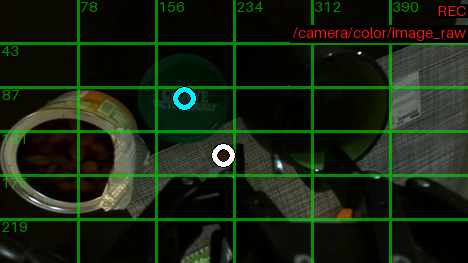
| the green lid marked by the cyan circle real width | 8.5 centimetres |
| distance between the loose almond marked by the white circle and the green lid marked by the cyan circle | 7.4 centimetres |
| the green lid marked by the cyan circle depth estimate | 25.4 centimetres |
